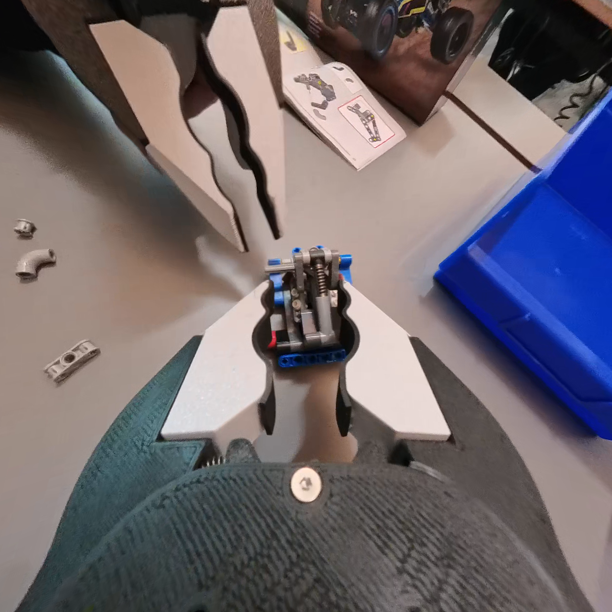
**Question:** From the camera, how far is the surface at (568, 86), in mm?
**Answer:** roughly 1811 mm

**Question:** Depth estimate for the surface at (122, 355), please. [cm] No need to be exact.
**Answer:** roughly 15 cm

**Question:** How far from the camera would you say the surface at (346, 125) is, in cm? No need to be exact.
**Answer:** roughly 27 cm

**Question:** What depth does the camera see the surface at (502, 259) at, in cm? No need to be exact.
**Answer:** roughly 26 cm

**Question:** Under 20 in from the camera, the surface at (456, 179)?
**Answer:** yes

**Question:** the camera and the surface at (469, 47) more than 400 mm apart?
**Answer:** no

